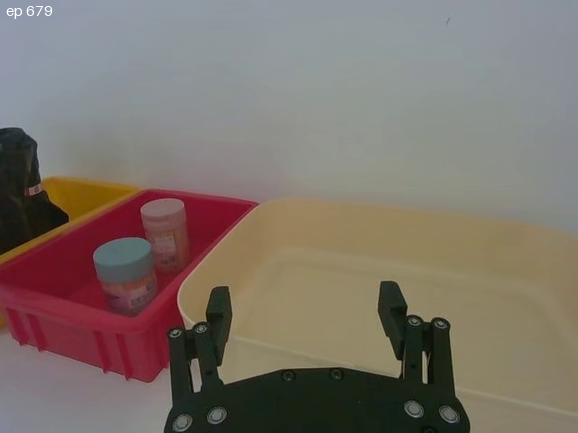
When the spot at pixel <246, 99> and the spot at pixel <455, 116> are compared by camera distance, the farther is the spot at pixel <246, 99>.
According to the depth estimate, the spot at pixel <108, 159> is 53.5 cm from the camera.
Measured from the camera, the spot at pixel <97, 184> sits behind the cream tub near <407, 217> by 9.7 cm.
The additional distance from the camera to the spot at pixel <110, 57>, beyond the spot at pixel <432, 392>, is 35.7 cm.
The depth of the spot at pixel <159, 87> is 46.3 cm.
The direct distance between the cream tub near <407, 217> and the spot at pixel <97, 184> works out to 44.3 cm.
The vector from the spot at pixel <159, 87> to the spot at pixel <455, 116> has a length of 36.5 cm.
